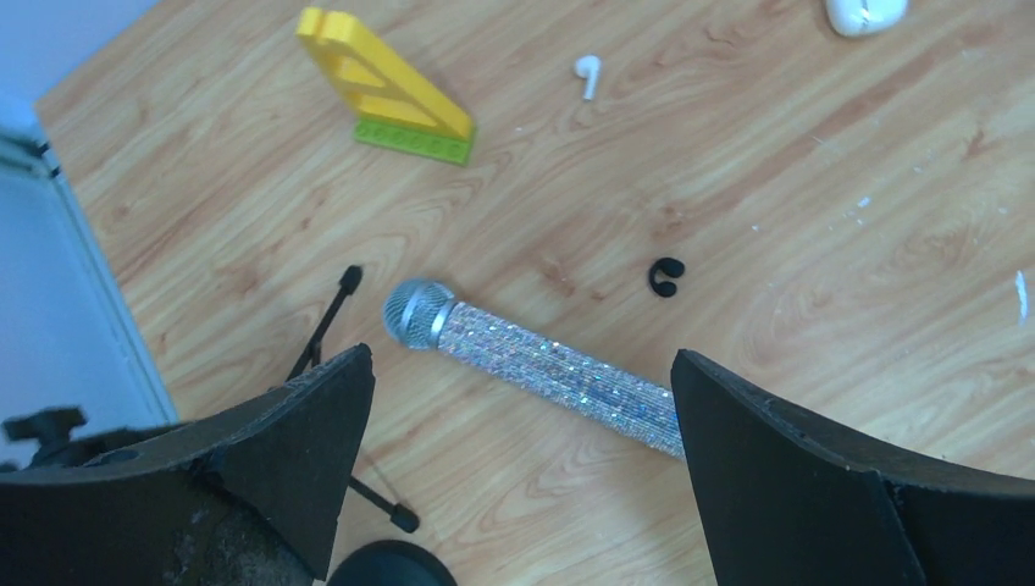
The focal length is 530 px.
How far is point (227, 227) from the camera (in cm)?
43.9
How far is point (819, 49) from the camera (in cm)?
36.0
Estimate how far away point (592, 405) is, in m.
0.330
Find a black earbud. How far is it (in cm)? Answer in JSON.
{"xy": [667, 265], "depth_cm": 35.8}
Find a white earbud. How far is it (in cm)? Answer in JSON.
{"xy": [587, 66], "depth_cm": 38.0}
